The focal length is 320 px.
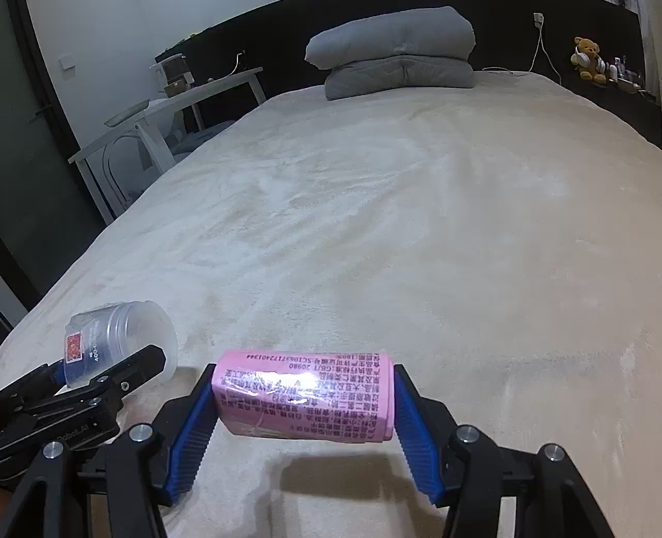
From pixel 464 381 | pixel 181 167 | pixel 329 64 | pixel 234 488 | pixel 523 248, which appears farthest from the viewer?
pixel 329 64

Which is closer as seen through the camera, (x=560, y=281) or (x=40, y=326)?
(x=560, y=281)

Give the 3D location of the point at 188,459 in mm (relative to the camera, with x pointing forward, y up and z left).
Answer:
(68, -51, 37)

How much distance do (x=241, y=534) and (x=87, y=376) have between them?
14.2 centimetres

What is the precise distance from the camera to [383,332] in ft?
0.761

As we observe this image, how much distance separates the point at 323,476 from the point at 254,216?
1.152ft

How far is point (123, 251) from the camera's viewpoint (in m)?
0.484

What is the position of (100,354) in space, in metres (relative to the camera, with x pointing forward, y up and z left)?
(0.159, -0.052, 0.146)

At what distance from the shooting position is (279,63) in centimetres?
153.0

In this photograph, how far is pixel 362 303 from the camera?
0.258 metres

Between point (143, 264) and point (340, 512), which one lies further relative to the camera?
point (143, 264)

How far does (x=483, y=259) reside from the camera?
0.268 metres

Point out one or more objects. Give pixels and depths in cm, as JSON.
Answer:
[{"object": "pink tissue pack", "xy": [307, 396], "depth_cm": 9.5}, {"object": "bed", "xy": [410, 209], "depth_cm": 34.8}]

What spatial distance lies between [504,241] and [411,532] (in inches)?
10.25

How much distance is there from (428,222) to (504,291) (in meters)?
0.118

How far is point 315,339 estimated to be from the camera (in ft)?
0.795

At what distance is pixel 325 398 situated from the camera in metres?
0.094

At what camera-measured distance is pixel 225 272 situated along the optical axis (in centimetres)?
33.8
